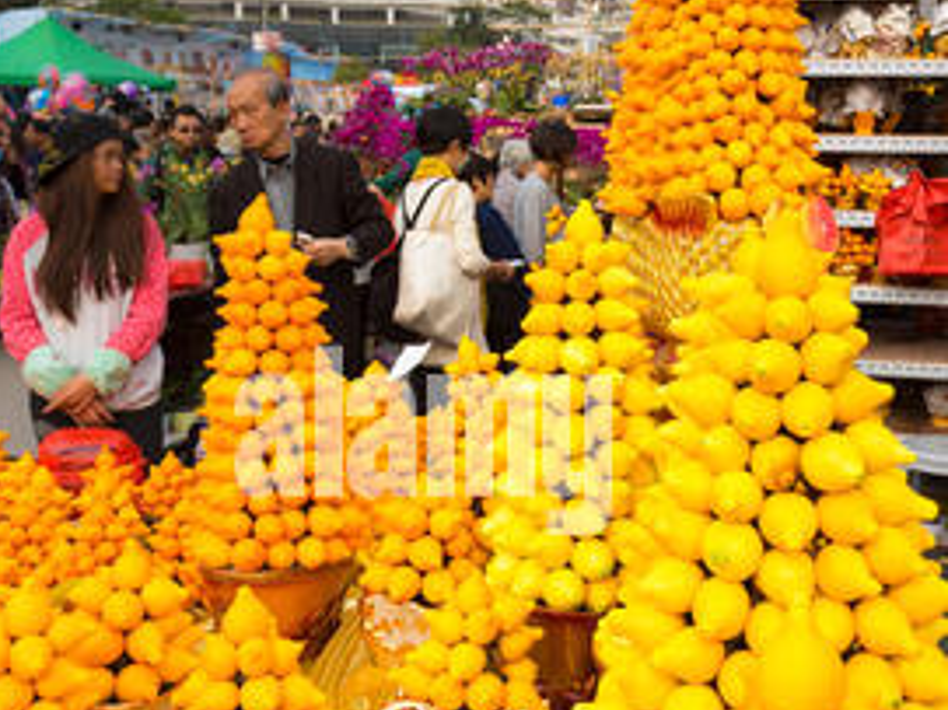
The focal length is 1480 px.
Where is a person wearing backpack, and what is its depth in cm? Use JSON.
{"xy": [442, 250], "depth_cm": 476.2}
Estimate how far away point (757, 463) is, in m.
1.939
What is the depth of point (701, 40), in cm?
336.9
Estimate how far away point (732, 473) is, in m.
1.946
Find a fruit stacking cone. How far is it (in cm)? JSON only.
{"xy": [571, 428], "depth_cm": 256.2}
